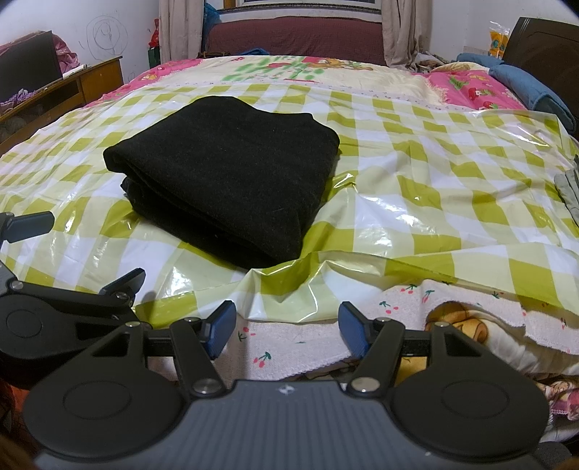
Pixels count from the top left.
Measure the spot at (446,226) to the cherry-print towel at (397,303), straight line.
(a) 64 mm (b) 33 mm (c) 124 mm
(c)

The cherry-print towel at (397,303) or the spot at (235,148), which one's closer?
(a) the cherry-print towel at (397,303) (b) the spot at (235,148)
(a)

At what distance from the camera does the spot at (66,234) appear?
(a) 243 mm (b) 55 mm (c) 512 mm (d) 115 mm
(a)

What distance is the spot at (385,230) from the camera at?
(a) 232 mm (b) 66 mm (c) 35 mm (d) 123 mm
(a)

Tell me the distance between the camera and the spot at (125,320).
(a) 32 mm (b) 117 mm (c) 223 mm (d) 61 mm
(b)

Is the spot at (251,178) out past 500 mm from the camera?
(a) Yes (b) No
(b)

